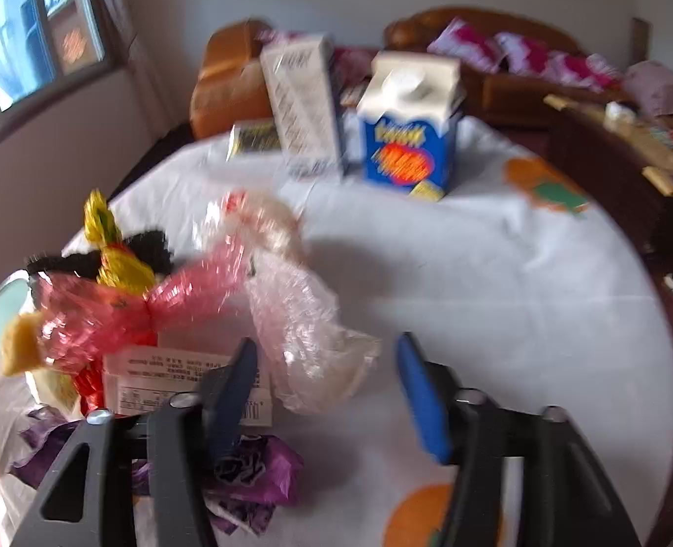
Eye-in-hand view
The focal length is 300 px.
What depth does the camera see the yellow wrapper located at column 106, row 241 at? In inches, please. 6.3 inches
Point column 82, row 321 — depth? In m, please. 0.099 meters
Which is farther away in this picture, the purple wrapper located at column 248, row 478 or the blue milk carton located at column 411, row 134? the blue milk carton
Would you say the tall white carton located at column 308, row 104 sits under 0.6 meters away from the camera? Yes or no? yes
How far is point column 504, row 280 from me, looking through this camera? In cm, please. 17.4 centimeters
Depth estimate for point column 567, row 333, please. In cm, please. 13.8 centimeters
